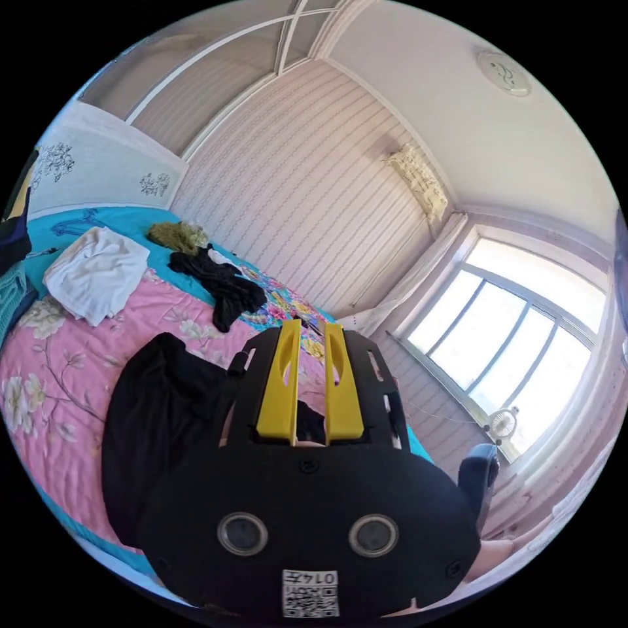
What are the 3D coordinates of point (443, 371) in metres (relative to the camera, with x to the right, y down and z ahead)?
(1.346, 0.551, 1.632)

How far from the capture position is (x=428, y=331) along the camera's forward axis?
2.025 m

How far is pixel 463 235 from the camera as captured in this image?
188.8cm

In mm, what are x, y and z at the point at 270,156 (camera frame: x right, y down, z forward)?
(-429, -1540, 1305)

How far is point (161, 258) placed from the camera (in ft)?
2.439

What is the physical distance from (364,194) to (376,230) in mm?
446

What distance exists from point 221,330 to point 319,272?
1.548 meters

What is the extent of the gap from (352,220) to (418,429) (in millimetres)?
2231

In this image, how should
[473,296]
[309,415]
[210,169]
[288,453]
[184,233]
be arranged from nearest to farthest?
[288,453]
[309,415]
[184,233]
[210,169]
[473,296]

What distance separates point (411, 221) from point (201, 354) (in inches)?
101.06

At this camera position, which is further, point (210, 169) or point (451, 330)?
point (451, 330)

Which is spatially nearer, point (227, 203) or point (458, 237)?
point (227, 203)

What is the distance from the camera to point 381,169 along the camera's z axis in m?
1.588

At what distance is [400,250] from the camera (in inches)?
85.12

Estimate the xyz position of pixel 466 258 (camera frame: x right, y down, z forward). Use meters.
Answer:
(2.101, -0.847, 1.971)

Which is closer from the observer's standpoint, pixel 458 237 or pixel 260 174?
pixel 260 174

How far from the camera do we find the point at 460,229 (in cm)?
190.4

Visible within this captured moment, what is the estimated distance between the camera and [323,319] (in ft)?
6.280

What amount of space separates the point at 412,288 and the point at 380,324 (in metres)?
0.632

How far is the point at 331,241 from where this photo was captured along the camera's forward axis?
6.269 feet

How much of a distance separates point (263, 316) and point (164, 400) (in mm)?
784

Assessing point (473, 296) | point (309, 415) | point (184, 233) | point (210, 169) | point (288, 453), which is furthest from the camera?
point (473, 296)

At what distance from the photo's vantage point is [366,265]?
215.4 cm
